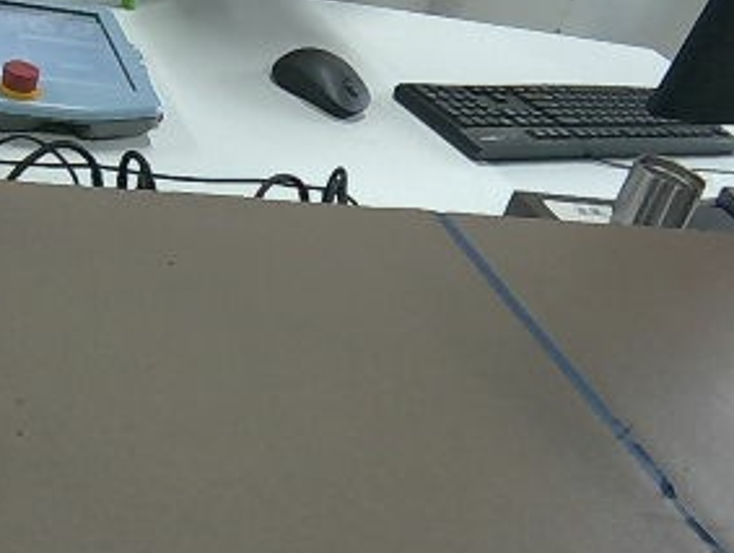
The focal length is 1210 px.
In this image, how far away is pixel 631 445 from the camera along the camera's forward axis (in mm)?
652

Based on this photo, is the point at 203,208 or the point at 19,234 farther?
the point at 203,208

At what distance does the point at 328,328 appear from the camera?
2.129ft

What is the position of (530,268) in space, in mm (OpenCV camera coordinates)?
(104, -5, 792)

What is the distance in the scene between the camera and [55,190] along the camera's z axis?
0.675 m

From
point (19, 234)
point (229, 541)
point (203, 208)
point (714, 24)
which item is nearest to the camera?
point (229, 541)

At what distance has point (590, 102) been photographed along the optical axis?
4.556 ft

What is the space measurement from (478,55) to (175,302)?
939mm

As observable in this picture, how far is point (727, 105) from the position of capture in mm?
1044

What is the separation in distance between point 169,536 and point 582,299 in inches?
15.07

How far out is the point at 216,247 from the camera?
2.238 ft

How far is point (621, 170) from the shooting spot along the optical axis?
4.267 ft

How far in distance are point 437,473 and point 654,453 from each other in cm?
14.3

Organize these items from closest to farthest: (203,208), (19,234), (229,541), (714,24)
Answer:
(229,541) < (19,234) < (203,208) < (714,24)

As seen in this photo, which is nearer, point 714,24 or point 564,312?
point 564,312

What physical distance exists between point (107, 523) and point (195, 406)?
0.309 ft

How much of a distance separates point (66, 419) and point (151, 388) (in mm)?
50

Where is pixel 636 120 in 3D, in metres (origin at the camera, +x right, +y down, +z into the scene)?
(0.298, -0.173, 1.387)

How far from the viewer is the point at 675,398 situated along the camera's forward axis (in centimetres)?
71.2

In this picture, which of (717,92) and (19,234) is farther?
(717,92)

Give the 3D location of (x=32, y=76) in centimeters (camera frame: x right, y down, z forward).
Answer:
(-26.0, -15.6, 92.0)

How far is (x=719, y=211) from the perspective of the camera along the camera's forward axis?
1.163 metres

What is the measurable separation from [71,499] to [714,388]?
0.416 metres
